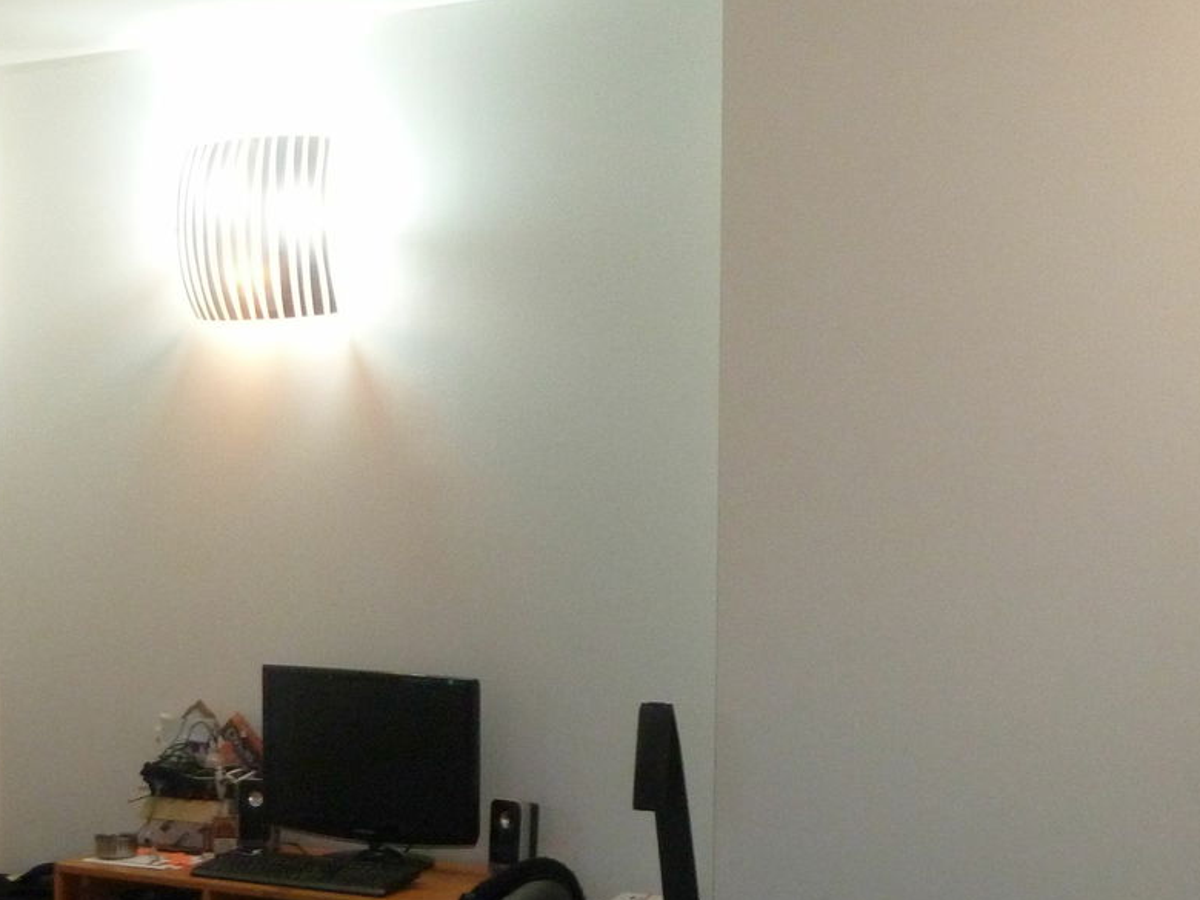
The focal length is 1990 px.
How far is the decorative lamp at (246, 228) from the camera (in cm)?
423.9
